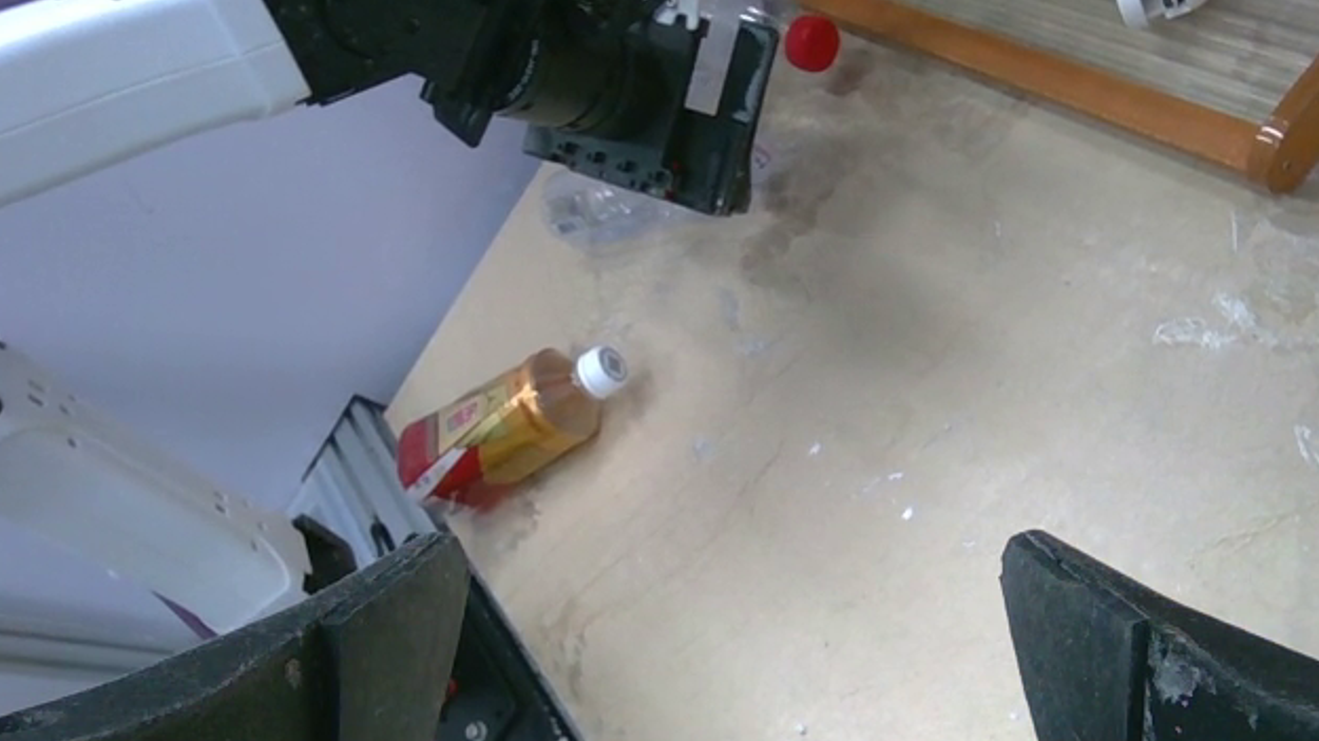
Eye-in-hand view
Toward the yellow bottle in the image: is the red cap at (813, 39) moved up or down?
down

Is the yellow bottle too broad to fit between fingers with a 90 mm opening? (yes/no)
no

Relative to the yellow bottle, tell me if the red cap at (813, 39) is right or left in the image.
right

